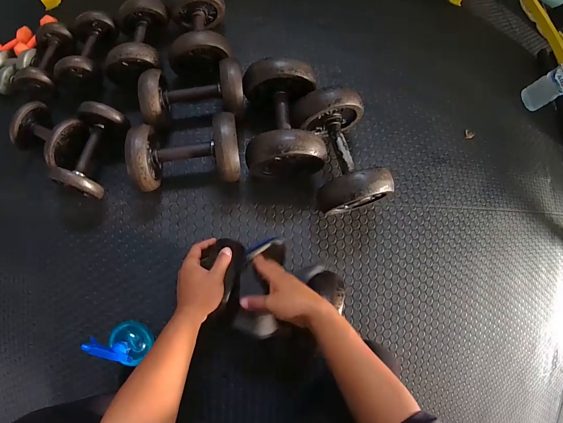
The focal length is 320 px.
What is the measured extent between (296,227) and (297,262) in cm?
7.4

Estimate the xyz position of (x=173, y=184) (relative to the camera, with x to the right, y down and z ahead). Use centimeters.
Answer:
(-24.3, -6.4, 69.6)

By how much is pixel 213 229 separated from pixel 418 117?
0.610 metres

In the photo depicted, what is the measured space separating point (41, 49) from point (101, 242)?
641 millimetres

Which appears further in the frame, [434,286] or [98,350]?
[434,286]

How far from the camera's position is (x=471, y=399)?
0.652 m

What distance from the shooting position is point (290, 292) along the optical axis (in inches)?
17.33

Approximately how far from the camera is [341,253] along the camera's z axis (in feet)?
2.278

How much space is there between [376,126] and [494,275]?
0.513m

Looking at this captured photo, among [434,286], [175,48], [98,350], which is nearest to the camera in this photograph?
[98,350]

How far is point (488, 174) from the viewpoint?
78.3 centimetres

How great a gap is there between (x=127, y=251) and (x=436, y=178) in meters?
0.772

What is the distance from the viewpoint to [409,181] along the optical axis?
0.745 m

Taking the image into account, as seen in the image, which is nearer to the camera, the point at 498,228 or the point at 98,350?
the point at 98,350

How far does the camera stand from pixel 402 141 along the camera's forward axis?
2.510ft

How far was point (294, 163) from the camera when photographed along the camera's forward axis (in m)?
0.620

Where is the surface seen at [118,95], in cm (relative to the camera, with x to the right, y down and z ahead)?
(-41.8, -31.7, 72.9)

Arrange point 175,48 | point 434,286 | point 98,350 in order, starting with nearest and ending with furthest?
point 98,350, point 175,48, point 434,286

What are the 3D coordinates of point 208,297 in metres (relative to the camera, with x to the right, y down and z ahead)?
(-0.109, 0.130, 0.463)

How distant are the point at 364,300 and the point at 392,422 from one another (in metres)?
0.355

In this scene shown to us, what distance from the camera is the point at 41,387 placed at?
53.7cm

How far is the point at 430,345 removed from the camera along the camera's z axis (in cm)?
66.8
